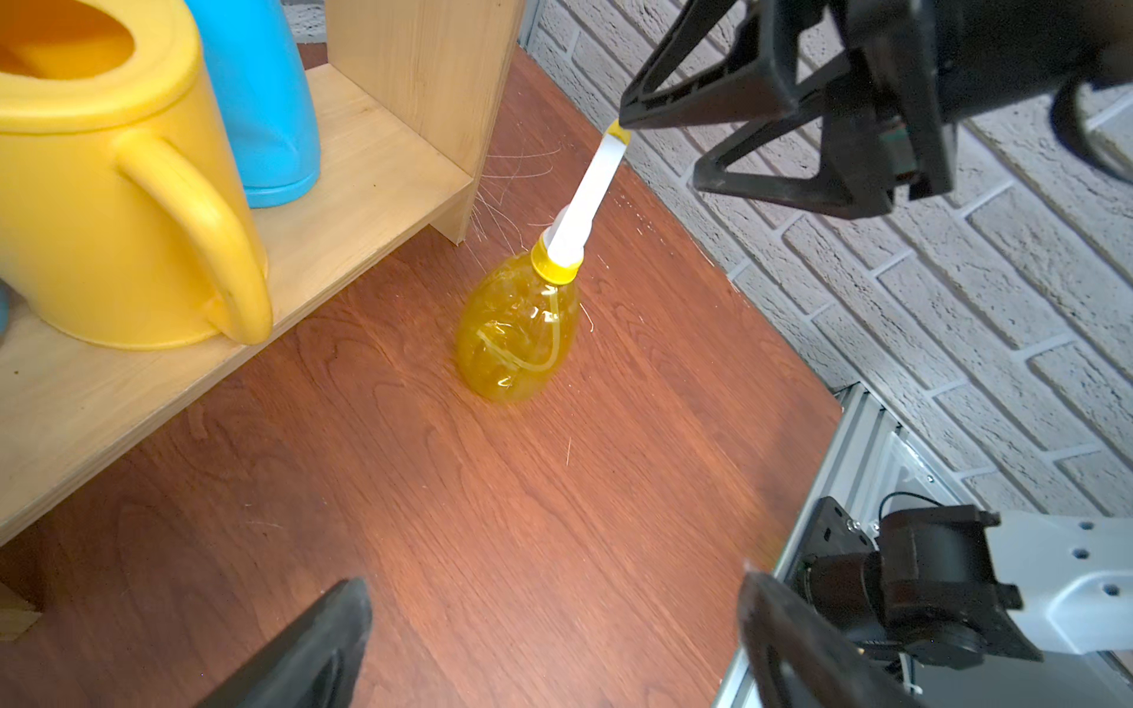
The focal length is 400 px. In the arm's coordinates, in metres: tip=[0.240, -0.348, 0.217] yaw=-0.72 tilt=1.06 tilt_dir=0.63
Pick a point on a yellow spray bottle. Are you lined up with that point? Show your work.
Yellow spray bottle: at (517, 328)
Where the gripper would land if lowered straight down: (442, 611)
Gap right in the image: about 0.018 m
Gap up in the image: about 0.162 m
Image right, in the arm's axes = (cos(yaw), sin(yaw)) = (cos(-0.72), sin(-0.72)) = (0.752, -0.659)
Image up, in the arm's axes = (-sin(yaw), cos(yaw)) = (0.659, 0.752)
Move = gap right * image right + gap up * image up = 0.018 * (0.752, -0.659) + 0.162 * (0.659, 0.752) = (0.120, 0.110) m
New position = tip + move = (0.240, -0.348) + (0.120, 0.110) = (0.360, -0.238) m
Length of the move = sqrt(0.120^2 + 0.110^2) = 0.163 m
Lined up (within 0.02 m)? 0.163 >= 0.02, so no
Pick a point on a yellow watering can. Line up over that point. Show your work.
Yellow watering can: at (131, 249)
Where the gripper would land if lowered straight down: (442, 611)
Gap right in the image: about -0.148 m
Gap up in the image: about 0.106 m
Image right, in the arm's axes = (cos(yaw), sin(yaw)) = (cos(-0.72), sin(-0.72)) = (0.752, -0.659)
Image up, in the arm's axes = (-sin(yaw), cos(yaw)) = (0.659, 0.752)
Move = gap right * image right + gap up * image up = -0.148 * (0.752, -0.659) + 0.106 * (0.659, 0.752) = (-0.041, 0.177) m
New position = tip + move = (0.240, -0.348) + (-0.041, 0.177) = (0.199, -0.171) m
Length of the move = sqrt((-0.041)^2 + 0.177^2) = 0.182 m
Lined up before moving (within 0.02 m)? 0.182 >= 0.02, so no
